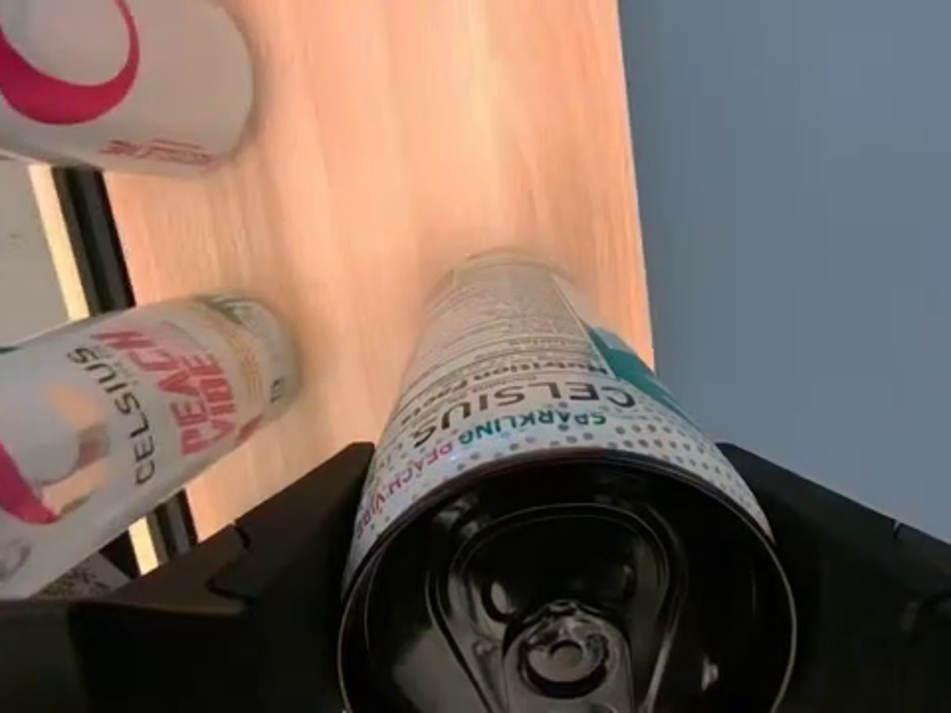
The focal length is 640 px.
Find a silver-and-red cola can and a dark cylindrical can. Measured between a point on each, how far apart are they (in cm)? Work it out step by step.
Silver-and-red cola can: at (24, 444), depth ≈ 11.4 cm
Dark cylindrical can: at (565, 577), depth ≈ 7.6 cm
Offset across the image ≈ 9.3 cm
Depth offset = 11.4 - 7.6 = 3.8 cm
Straight-line distance = √(offset across the image² + depth offset²) = √(9.3² + 3.8²) = 10.0 cm
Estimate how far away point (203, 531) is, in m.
0.260
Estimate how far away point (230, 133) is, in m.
0.209
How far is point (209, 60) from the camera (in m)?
0.182
